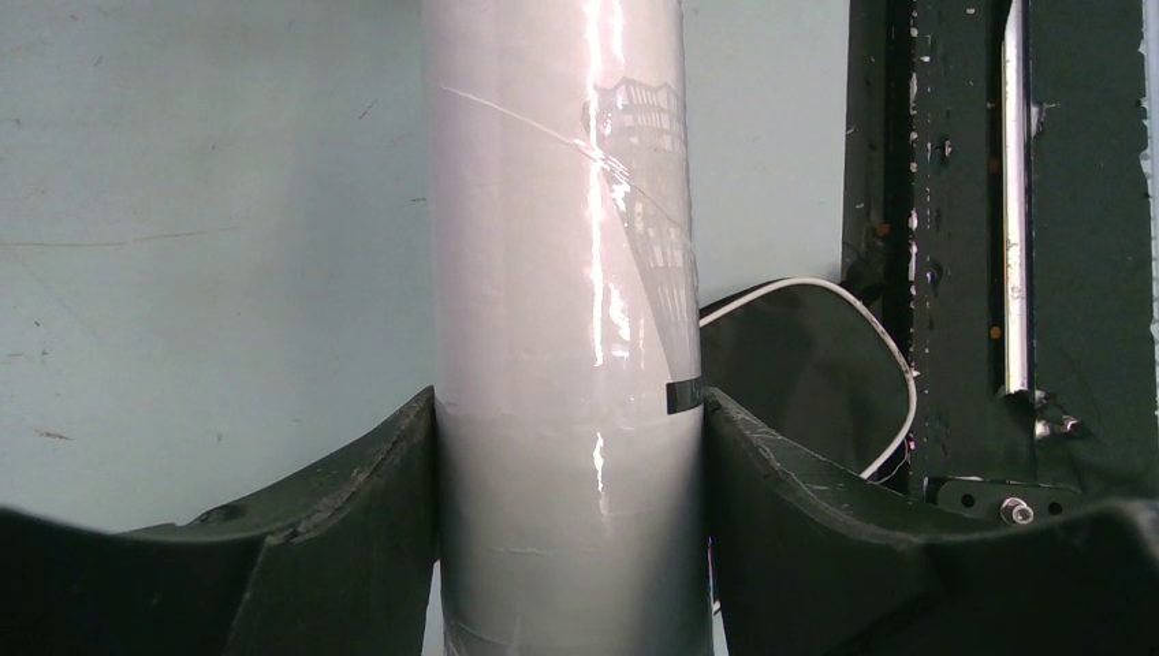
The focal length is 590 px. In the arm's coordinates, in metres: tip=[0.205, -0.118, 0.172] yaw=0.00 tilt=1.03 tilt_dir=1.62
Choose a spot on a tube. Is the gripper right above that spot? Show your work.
Tube: pixel (561, 274)
Where the gripper would land: (576, 400)
Gap right in the image ≈ 0.002 m
Gap up in the image ≈ 0.021 m
Image right, in the arm's axes = (cos(yaw), sin(yaw)) = (cos(0.00), sin(0.00)) = (1.000, 0.000)
Image up, in the arm's axes = (-sin(yaw), cos(yaw)) = (0.000, 1.000)
Move = gap right × image right + gap up × image up = 0.002 × (1.000, 0.000) + 0.021 × (0.000, 1.000) = (0.002, 0.021) m
Goal = tip + move = (0.205, -0.118) + (0.002, 0.021) = (0.207, -0.097) m
Length of the move = √(0.002² + 0.021²) = 0.021 m
Lined up (within 0.02 m)? 0.021 ≥ 0.02, so no
